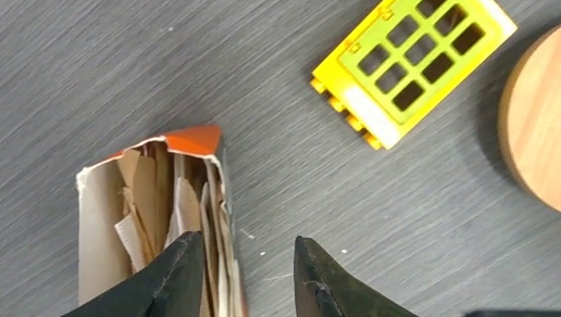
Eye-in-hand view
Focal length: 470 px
What's the depth of point (316, 3) in this frame?
Approximately 301 millimetres
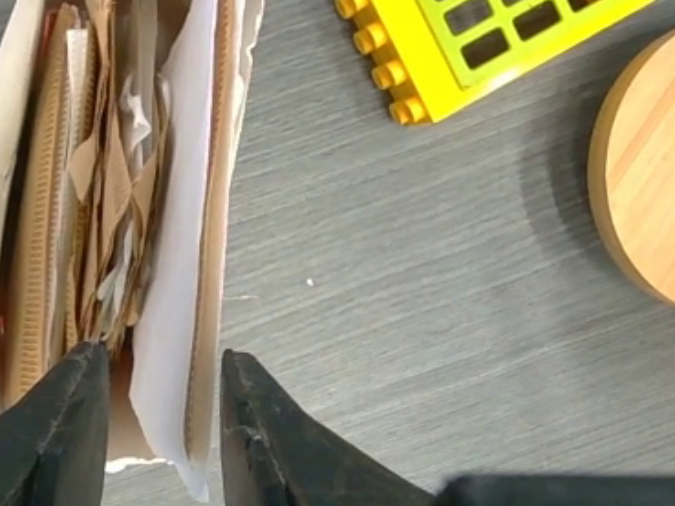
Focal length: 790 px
What's the depth of point (593, 112) in this frame?
Approximately 363 millimetres
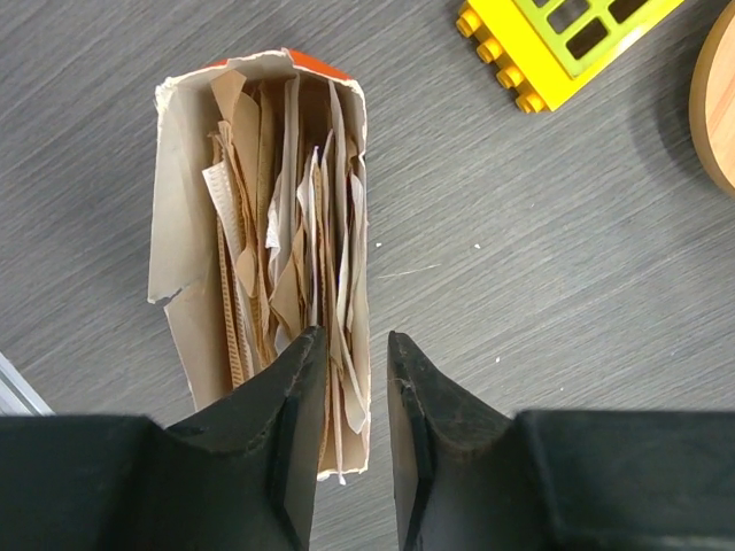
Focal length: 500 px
What's the depth of point (381, 95) in this frame?
Approximately 261 millimetres
